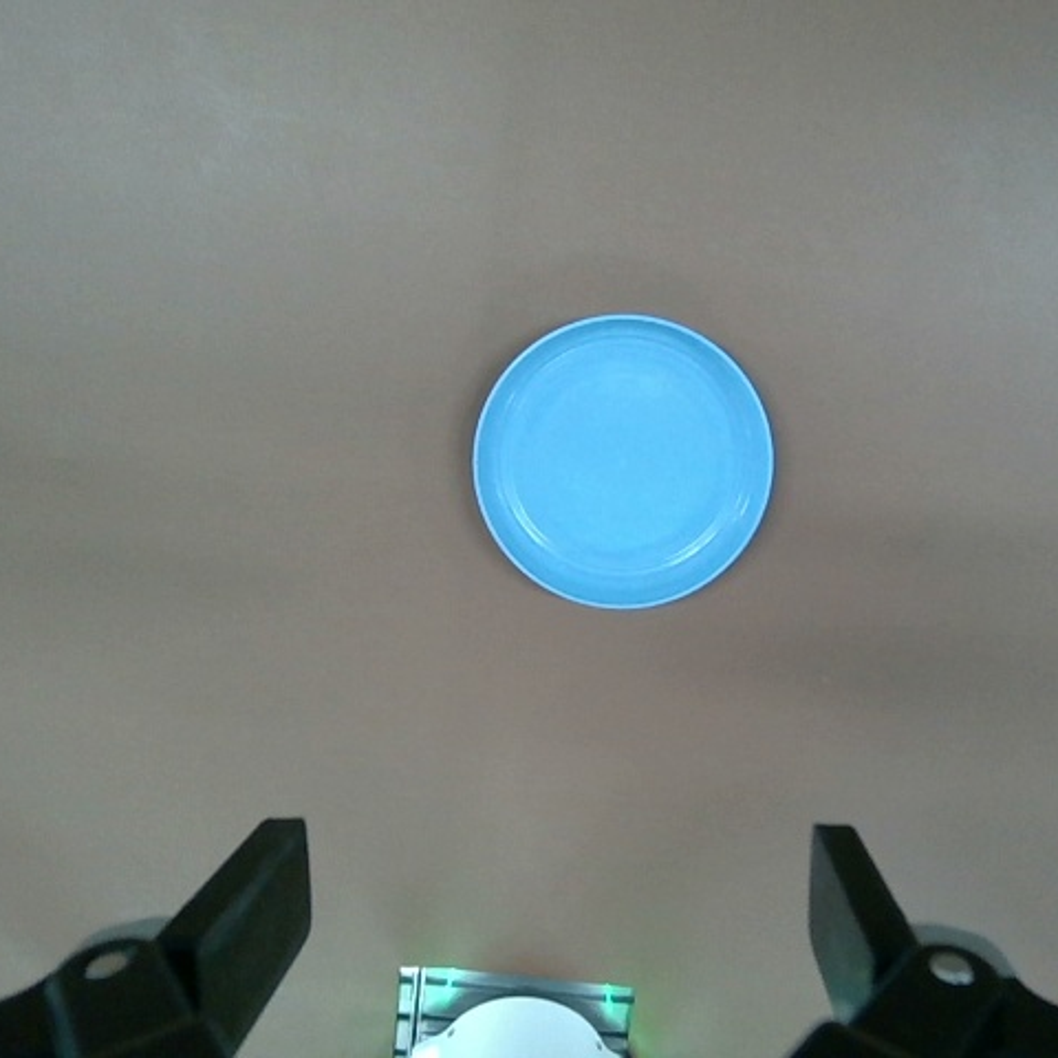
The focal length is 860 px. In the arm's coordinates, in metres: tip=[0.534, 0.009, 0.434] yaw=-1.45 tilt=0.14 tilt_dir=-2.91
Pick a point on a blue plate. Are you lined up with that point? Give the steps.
Blue plate: at (622, 452)
Going straight down, the gripper lands at: (591, 460)
Offset right in the picture: about 0.021 m
Offset up in the picture: about 0.006 m
Picture right, in the arm's axes = (cos(yaw), sin(yaw)) = (cos(-1.45), sin(-1.45)) = (0.121, -0.993)
Picture up, in the arm's axes = (-sin(yaw), cos(yaw)) = (0.993, 0.121)
Move = offset right * picture right + offset up * picture up = 0.021 * (0.121, -0.993) + 0.006 * (0.993, 0.121) = (0.008, -0.020) m
New position = tip + move = (0.534, 0.009) + (0.008, -0.020) = (0.542, -0.011) m
Length of the move = sqrt(0.008^2 + (-0.020)^2) = 0.022 m
Lined up (within 0.02 m)? 0.022 >= 0.02, so no
